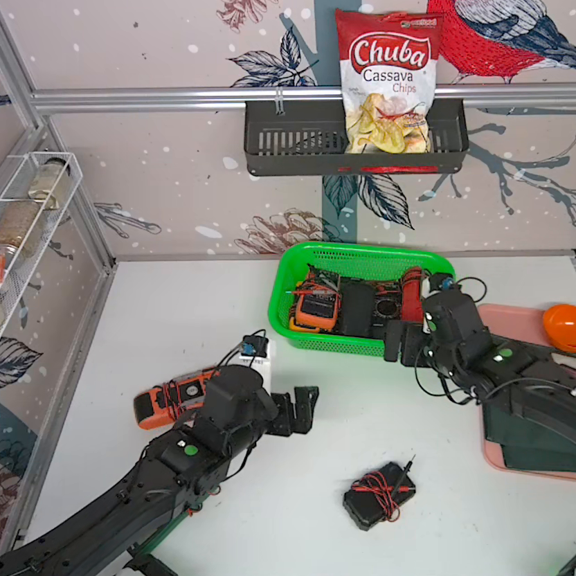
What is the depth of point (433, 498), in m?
0.864
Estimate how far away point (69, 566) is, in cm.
44.7
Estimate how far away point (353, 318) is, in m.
1.024
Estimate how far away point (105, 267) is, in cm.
126.4
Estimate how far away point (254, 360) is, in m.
0.707
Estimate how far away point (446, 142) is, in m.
0.952
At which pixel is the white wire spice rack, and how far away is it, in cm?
(4, 244), 76.8 cm
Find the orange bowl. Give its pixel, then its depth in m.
(568, 327), 1.054 m
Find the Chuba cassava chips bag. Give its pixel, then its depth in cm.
(388, 61), 83.0 cm
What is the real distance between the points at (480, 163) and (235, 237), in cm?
59.7
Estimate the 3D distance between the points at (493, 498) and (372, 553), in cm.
23.2
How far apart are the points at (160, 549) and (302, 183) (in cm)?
77.5
